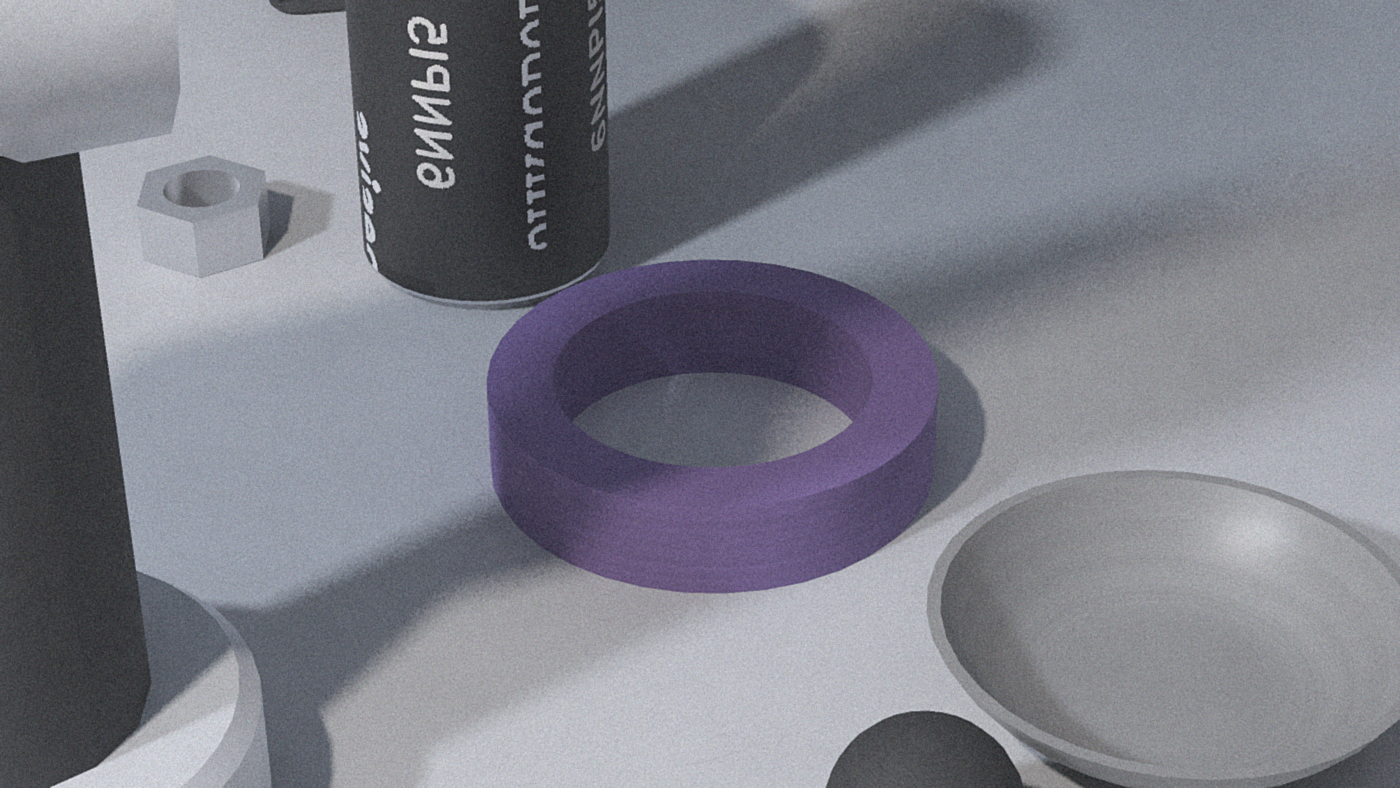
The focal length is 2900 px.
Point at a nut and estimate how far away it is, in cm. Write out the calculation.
Pixel: (204, 216)
Edges: (139, 222), (268, 210)
Span in the image = sqrt((268 - 139)**2 + (222 - 210)**2) = 130 px
Physical span ~ 3.4 cm
Depth = focal length * physical span / span in the image = 2900 * 3.4 / 130 = 75.8 cm
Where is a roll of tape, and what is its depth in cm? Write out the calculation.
Pixel: (712, 507)
Edges: (488, 420), (935, 432)
Span in the image = sqrt((935 - 488)**2 + (432 - 420)**2) = 447 px
Physical span ~ 10.3 cm
Depth = focal length * physical span / span in the image = 2900 * 10.3 / 447 = 66.8 cm
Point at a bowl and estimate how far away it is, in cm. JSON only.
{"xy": [1172, 629], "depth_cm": 63.8}
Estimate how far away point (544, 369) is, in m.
0.69
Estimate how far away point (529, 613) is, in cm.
65.0
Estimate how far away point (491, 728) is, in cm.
61.6
